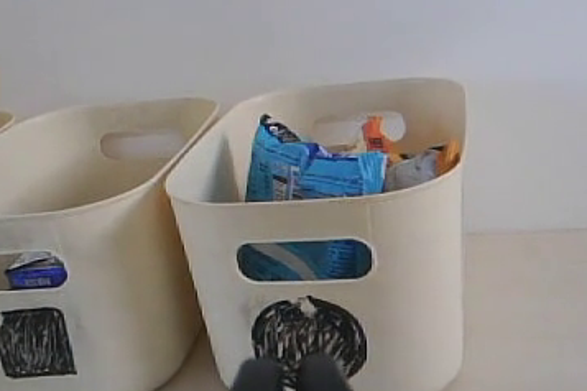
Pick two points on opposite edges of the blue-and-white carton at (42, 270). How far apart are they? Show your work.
Real span ≈ 3.8 cm
Edge pixels: (5, 270), (64, 270)
Apparent span = 64 - 5 = 59 px
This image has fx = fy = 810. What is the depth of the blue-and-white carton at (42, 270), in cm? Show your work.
Distance = focal length · real span / apparent span = 810 · 3.8 / 59 = 52.2 cm
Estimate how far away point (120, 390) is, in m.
0.533
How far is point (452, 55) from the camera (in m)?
0.634
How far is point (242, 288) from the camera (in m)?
0.468
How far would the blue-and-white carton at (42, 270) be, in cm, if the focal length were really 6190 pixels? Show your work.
Distance = focal length · real span / apparent span = 6190 · 3.8 / 59 = 398.7 cm
